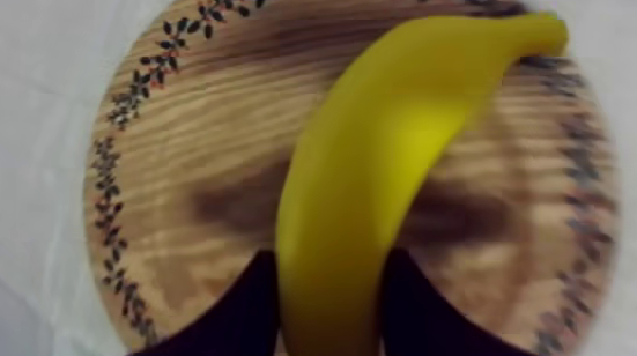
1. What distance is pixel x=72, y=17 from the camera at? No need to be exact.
~0.26 metres
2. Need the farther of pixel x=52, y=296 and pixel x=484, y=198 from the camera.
pixel x=52, y=296
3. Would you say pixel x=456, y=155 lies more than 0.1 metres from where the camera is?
yep
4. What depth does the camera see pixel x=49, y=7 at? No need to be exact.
~0.26 metres
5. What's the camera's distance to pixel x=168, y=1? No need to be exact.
~0.24 metres
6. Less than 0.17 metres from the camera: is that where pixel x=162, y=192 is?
nope
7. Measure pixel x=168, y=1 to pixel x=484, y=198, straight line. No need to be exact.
~0.21 metres
